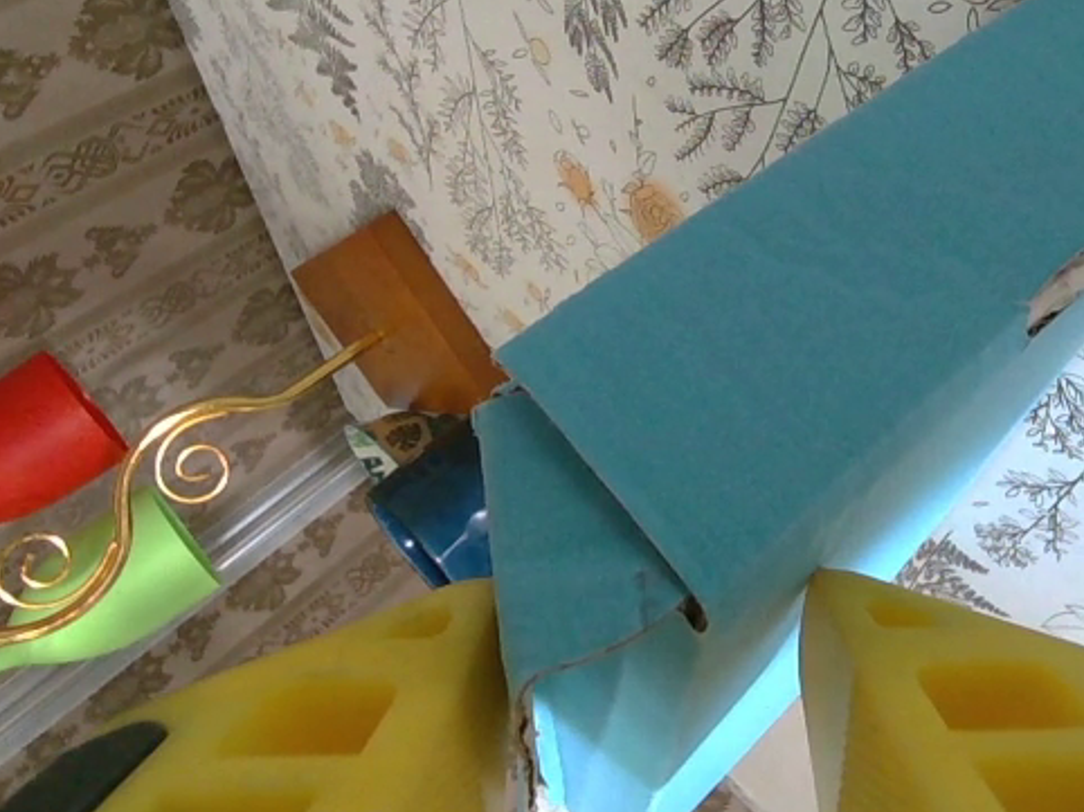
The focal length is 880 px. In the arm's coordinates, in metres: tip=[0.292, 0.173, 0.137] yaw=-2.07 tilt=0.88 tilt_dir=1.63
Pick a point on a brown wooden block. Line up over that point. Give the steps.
Brown wooden block: at (376, 282)
Going straight down, the gripper lands at: (660, 621)
Offset right in the image ≈ -0.309 m
Offset up in the image ≈ -0.267 m (as if seen from straight overhead; perspective puts the point's pixel above the landing spot)
Image right, in the arm's axes = (cos(yaw), sin(yaw)) = (cos(-2.07), sin(-2.07)) = (-0.479, -0.878)
Image up, in the arm's axes = (-sin(yaw), cos(yaw)) = (0.878, -0.479)
Move = offset right * image right + offset up * image up = -0.309 * (-0.479, -0.878) + (-0.267) * (0.878, -0.479) = (-0.086, 0.399) m
Goal = tip + move = (0.292, 0.173) + (-0.086, 0.399) = (0.206, 0.572) m
Length of the move = sqrt((-0.086)^2 + 0.399^2) = 0.408 m
Already lined up (within 0.02 m)? 0.408 >= 0.02, so no
